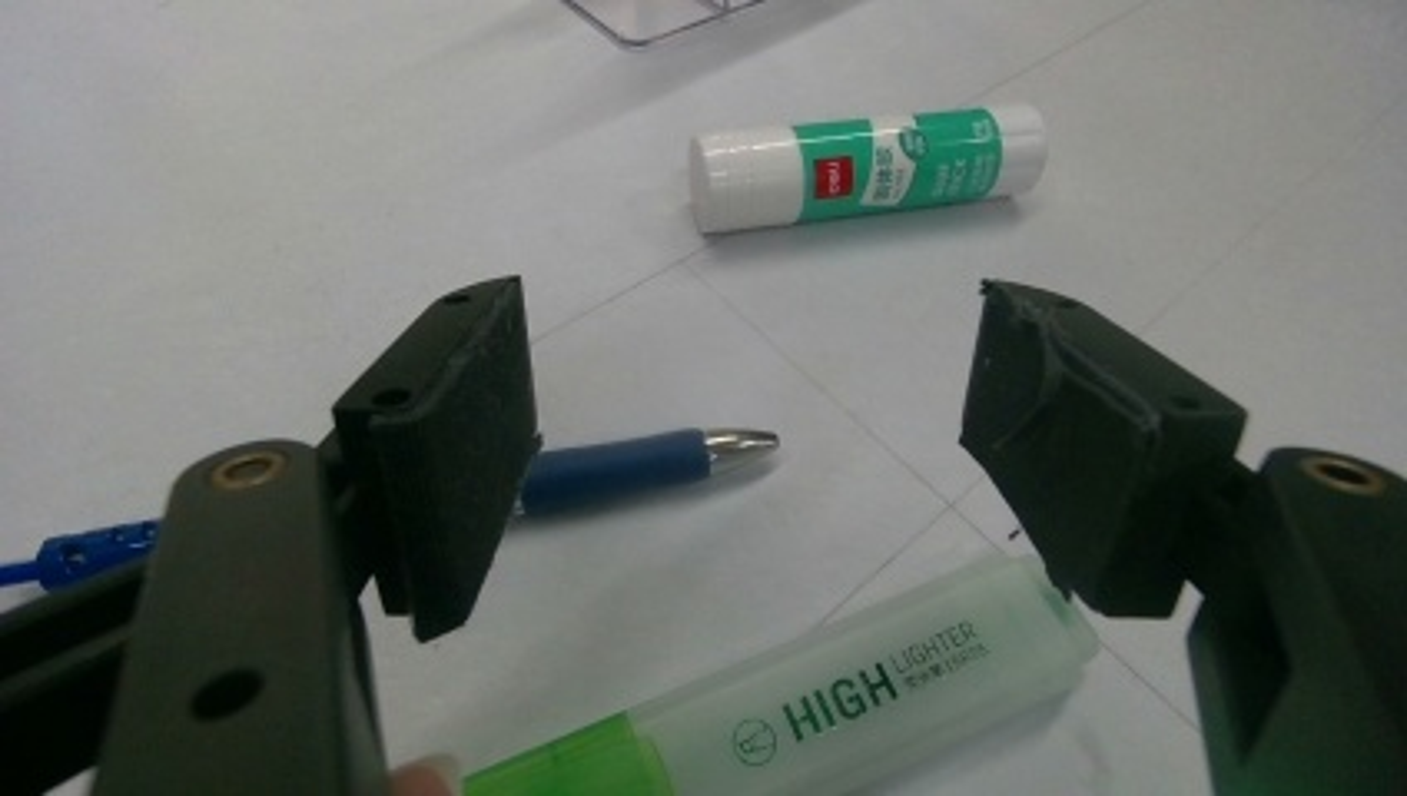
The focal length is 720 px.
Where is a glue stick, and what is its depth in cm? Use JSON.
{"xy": [867, 164], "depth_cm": 18.7}
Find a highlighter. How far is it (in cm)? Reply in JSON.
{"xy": [798, 704], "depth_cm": 11.6}
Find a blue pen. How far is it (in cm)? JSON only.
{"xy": [642, 465], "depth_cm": 14.8}
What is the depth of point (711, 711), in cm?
11.6
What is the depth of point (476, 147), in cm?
21.8
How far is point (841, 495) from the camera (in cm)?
15.4
